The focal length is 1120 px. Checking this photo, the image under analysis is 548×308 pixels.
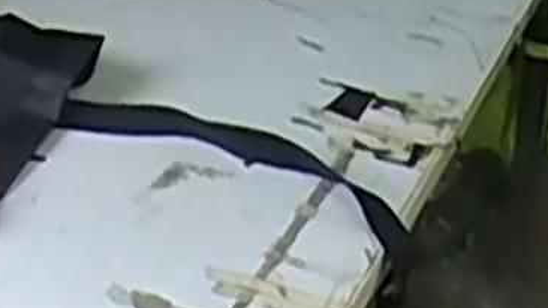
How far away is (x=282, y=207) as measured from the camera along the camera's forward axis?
2.187 feet

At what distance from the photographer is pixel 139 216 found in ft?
2.152

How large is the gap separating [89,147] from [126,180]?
0.142 ft

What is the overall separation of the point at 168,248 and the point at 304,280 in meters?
0.079

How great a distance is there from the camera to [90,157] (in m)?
0.702

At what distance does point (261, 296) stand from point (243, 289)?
0.038 ft

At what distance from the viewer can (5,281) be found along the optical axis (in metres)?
0.616

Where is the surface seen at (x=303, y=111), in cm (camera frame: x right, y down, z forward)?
(1.9, -2.8, 73.9)

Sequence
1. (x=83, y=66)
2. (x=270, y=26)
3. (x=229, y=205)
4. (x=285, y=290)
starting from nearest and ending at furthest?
1. (x=285, y=290)
2. (x=229, y=205)
3. (x=83, y=66)
4. (x=270, y=26)

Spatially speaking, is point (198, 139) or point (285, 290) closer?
point (285, 290)

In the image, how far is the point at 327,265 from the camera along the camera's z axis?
0.632 meters

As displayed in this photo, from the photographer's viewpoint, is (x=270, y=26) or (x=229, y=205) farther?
(x=270, y=26)

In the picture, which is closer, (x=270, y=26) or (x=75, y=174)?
(x=75, y=174)

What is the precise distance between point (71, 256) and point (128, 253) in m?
0.033

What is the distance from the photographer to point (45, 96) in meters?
0.721

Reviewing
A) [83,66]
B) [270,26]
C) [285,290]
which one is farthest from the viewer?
[270,26]

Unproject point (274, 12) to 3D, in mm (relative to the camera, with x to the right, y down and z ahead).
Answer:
(0, -104, 834)

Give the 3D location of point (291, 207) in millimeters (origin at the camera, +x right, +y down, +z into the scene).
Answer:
(10, 31, 663)

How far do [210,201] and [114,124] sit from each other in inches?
3.85

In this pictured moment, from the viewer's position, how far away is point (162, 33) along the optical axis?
0.852 meters

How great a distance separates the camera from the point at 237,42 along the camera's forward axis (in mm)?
820

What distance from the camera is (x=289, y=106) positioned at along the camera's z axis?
74.9cm

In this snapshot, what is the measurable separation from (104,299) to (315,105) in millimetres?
213
